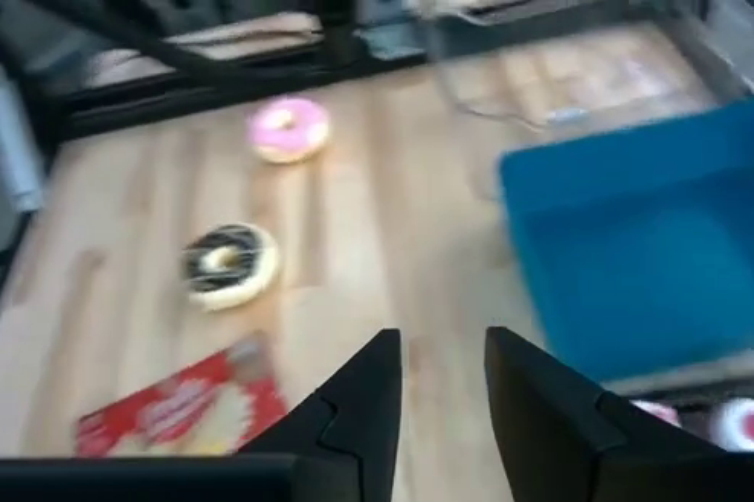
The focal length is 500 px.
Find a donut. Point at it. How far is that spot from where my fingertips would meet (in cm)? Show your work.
Where the fingertips would meet: pixel (455, 356), depth: about 10.9 cm
Donut: pixel (292, 122), depth: about 52.2 cm
Forward = object depth - fingertip depth = 52.2 - 10.9 = 41.3 cm
Right of the fingertips: about -13.1 cm
Down from the fingertips: about -17.5 cm
Straight-line distance = sqrt(forward^2 + right^2 + down^2) = sqrt(41.3^2 + (-13.1)^2 + (-17.5)^2) = 46.7 cm
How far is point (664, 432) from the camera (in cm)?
6.3
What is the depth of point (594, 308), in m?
0.385
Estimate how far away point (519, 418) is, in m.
0.084
